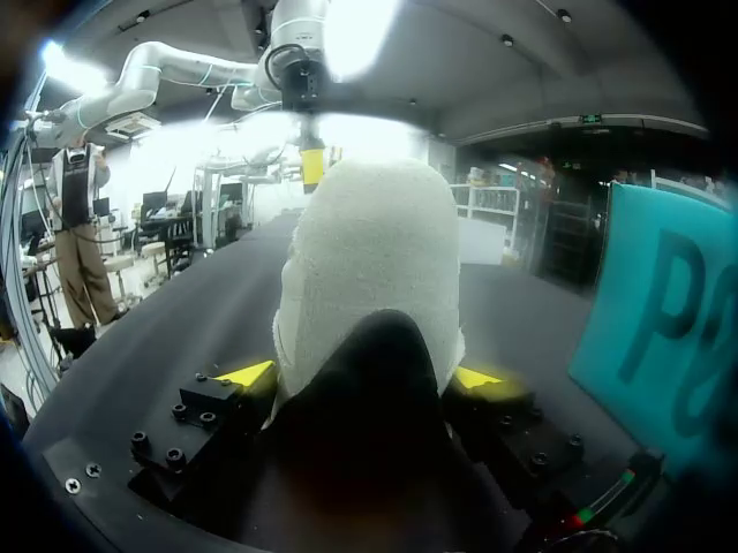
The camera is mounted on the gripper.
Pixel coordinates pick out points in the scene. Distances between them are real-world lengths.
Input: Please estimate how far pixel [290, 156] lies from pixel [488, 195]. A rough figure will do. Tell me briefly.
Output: Taking depth into account, pixel [290, 156] and pixel [488, 195] are 306cm apart.
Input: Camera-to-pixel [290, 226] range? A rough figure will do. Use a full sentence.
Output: Seen from the camera, pixel [290, 226] lies at a depth of 95cm.
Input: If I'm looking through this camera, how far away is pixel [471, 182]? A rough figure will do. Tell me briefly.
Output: The picture puts pixel [471, 182] at a depth of 375cm.
